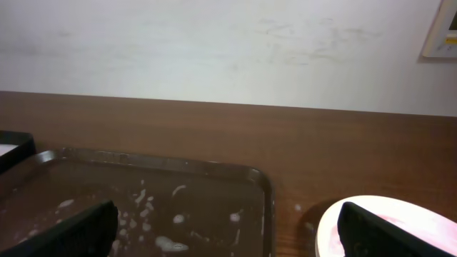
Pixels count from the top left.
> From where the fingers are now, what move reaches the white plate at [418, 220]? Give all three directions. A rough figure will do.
232 millimeters to the right, 147 millimeters down and 136 millimeters forward
